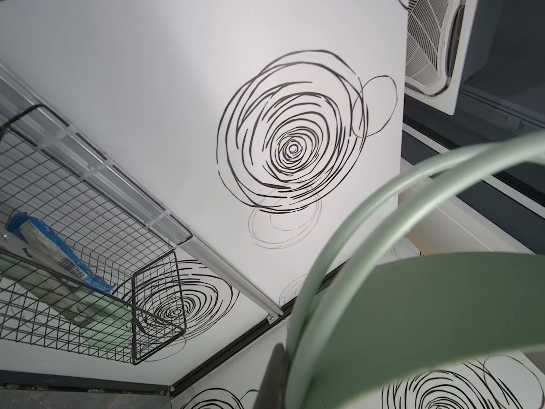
Depth reading at the spot at (217, 135), in inches? Roughly is fine. -> 16
Depth reading at the spot at (90, 314), in inches? Roughly is fine. -> 11
Depth reading at the spot at (305, 53), in inches? Roughly is fine. -> 15
